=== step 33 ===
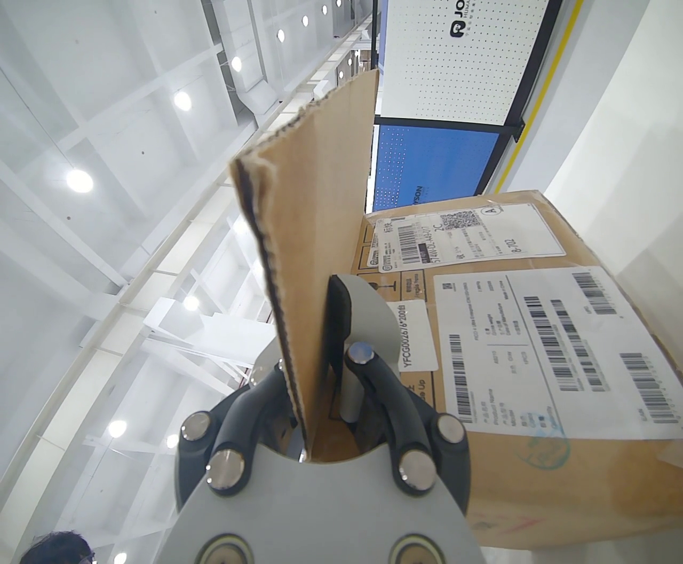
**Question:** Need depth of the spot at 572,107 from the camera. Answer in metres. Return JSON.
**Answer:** {"value_m": 1.15}

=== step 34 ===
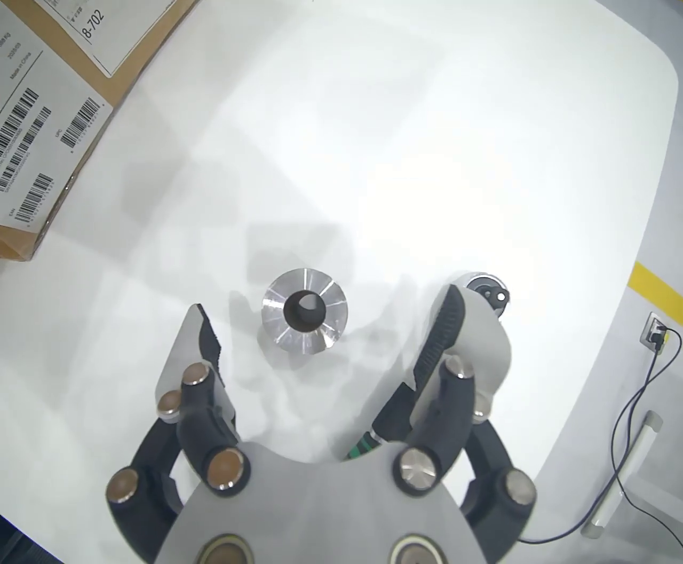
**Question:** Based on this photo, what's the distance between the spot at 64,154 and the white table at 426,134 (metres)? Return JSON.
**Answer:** {"value_m": 0.24}

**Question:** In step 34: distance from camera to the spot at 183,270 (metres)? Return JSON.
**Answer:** {"value_m": 0.17}

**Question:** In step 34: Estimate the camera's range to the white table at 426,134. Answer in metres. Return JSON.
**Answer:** {"value_m": 0.17}

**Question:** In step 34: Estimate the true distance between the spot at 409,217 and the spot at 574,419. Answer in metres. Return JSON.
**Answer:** {"value_m": 1.02}

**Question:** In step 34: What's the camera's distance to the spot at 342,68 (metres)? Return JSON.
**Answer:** {"value_m": 0.17}

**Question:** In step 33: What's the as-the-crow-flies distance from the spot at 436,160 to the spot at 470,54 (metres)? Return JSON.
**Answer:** {"value_m": 0.77}

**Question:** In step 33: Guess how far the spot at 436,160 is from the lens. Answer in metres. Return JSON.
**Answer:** {"value_m": 2.15}

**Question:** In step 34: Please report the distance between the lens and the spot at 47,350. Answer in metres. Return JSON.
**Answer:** {"value_m": 0.17}

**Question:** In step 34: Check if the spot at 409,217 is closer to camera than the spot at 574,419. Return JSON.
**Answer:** {"value": true}

